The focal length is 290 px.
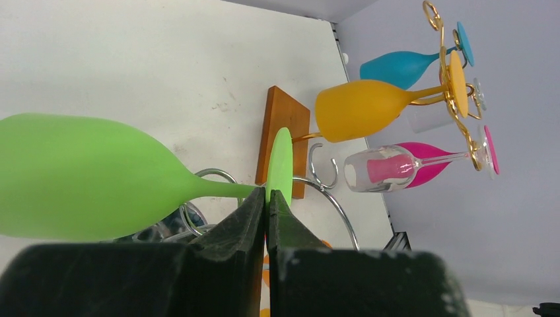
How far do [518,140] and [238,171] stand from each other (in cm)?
72.0

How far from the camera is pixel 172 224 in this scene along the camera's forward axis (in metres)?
0.39

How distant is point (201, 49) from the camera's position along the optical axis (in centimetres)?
49.7

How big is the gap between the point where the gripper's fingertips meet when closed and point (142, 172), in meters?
0.07

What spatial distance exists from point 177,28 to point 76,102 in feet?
0.69

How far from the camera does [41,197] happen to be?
5.29 inches

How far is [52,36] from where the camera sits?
0.34 m

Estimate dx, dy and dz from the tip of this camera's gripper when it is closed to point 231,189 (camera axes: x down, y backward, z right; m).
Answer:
(-0.001, -0.019, -0.023)

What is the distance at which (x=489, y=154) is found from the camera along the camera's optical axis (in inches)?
13.38

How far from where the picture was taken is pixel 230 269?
0.167 ft

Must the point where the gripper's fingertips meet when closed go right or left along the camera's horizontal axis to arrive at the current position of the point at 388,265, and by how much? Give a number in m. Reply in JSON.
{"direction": "right", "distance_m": 0.017}

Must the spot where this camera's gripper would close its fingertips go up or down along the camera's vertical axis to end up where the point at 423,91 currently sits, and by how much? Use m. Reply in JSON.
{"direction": "up", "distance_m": 0.100}

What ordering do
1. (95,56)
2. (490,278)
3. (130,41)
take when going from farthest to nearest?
(490,278)
(130,41)
(95,56)

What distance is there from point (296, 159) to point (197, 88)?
24.3 cm

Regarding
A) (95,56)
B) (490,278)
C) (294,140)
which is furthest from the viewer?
(490,278)

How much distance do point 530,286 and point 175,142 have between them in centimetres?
100.4

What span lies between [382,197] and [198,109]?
0.68 m

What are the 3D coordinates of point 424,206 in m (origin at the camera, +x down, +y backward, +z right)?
(0.142, -0.911, 0.468)

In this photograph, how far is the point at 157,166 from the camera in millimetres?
148

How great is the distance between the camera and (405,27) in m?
0.82

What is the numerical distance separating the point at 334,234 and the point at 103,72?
56.4 cm

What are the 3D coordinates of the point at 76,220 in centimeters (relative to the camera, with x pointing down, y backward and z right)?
(2.8, -13.8, -9.8)

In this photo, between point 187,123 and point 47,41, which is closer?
point 47,41

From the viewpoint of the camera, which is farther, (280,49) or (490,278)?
(490,278)

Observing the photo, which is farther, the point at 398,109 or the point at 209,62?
the point at 209,62

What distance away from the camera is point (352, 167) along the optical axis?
0.43 metres

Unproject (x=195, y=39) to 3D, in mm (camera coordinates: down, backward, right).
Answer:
(-211, -490, -143)
